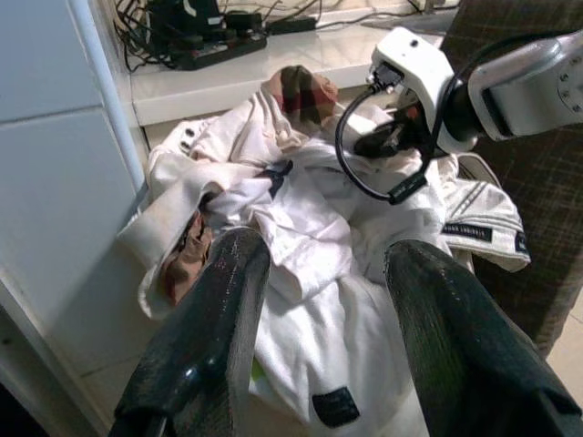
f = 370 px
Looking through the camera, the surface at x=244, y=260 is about 3.2 inches away.
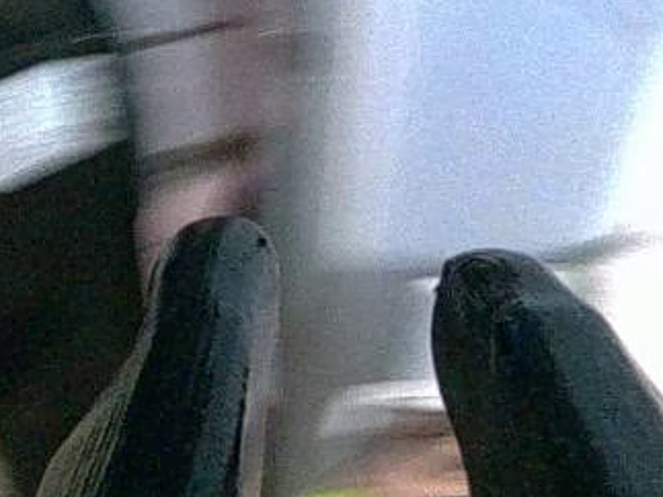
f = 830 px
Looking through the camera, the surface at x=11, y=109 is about 12.4 inches away.
